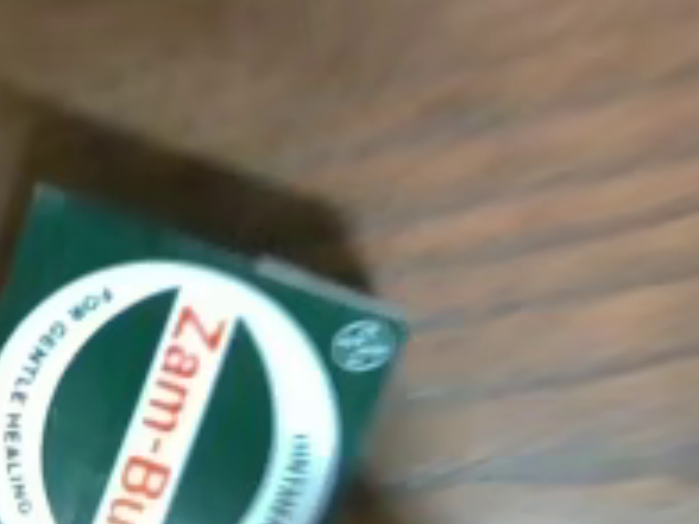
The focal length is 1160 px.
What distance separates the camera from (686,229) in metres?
0.218

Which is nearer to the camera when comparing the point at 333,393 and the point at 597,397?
the point at 333,393

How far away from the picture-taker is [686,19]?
0.215 meters

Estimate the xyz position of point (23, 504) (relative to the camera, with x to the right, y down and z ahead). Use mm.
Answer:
(-51, 38, 176)

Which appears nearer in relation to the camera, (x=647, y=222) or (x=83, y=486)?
(x=83, y=486)

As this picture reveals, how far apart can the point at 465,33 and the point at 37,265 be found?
85 mm

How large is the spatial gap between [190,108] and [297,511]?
2.78 inches

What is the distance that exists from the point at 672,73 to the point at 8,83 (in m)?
0.114

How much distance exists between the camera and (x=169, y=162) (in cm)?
20.2

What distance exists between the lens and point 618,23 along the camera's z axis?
8.37 inches

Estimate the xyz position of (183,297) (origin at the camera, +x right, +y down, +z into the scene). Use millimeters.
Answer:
(-26, 5, 177)

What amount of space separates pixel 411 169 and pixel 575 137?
2.8 cm

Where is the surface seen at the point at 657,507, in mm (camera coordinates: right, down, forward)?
(52, 43, 222)

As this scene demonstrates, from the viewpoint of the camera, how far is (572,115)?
0.699 ft

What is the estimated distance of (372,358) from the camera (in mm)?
184

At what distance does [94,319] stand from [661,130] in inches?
4.10

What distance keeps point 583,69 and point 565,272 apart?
0.115ft

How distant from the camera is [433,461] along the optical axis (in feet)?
0.706

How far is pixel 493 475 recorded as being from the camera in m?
0.217

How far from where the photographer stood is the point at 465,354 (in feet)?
0.702
